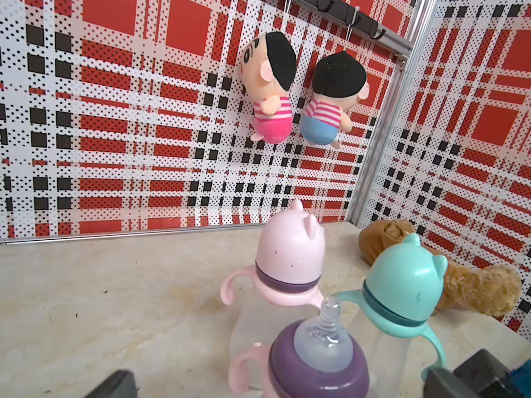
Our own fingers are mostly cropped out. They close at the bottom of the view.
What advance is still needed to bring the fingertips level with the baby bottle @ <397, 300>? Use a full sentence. Along the tool axis, the baby bottle @ <397, 300> sits beyond the tool tip by 15.9 centimetres.
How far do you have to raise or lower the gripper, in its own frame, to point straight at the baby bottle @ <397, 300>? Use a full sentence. The gripper's vertical error to the baby bottle @ <397, 300>, expressed in its own frame, is 10.9 centimetres down.
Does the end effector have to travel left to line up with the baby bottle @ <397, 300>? no
